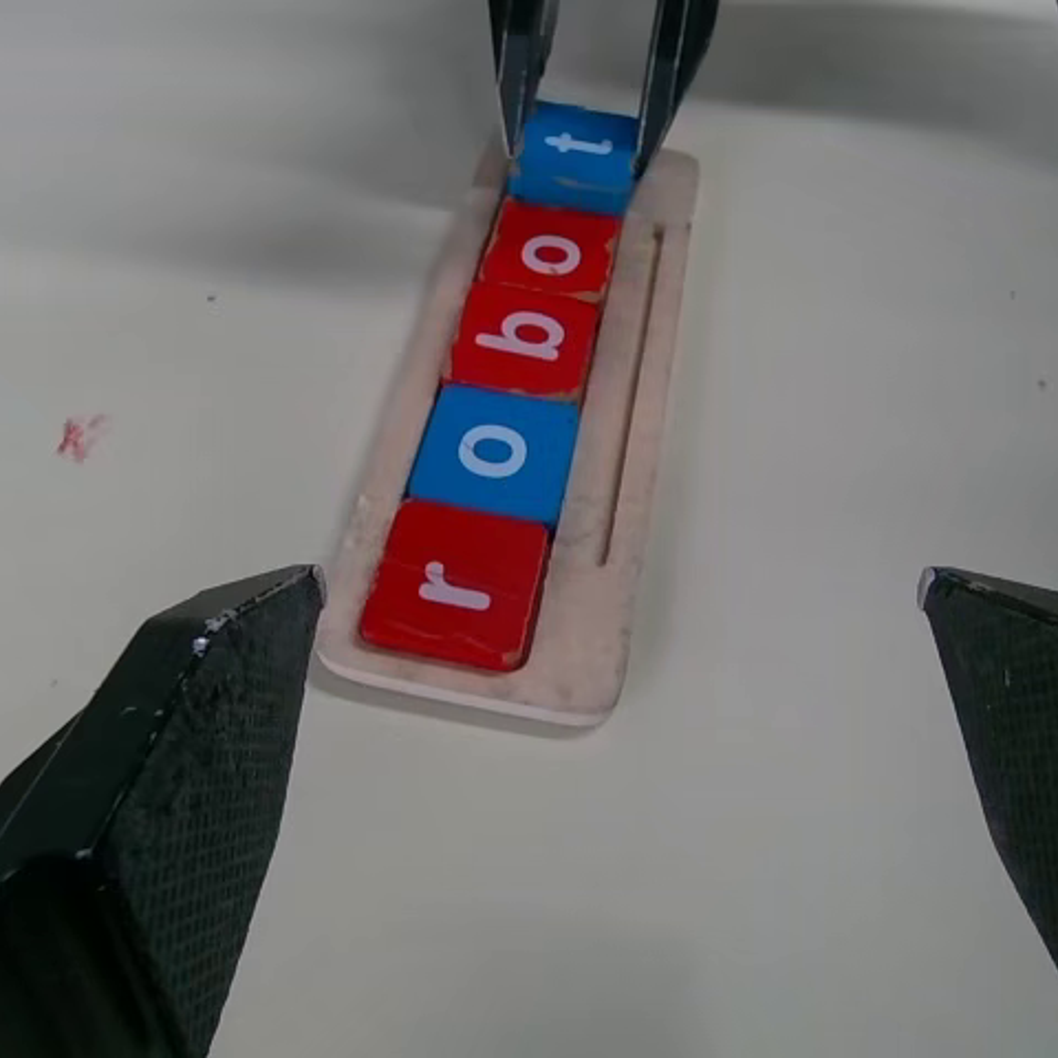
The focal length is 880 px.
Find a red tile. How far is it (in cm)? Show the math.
Position in the image: (457, 589)
Opposite edges: (380, 568), (537, 602)
Size in pixels = √((537 − 380)² + (602 − 568)²) = 161 px
Physical size ≈ 3.1 cm
Distance = focal length × physical size ÷ size in pixels = 880 × 3.1 ÷ 161 = 16.9 cm
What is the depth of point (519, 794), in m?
0.155
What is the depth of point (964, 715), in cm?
9.1
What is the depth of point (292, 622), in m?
0.090
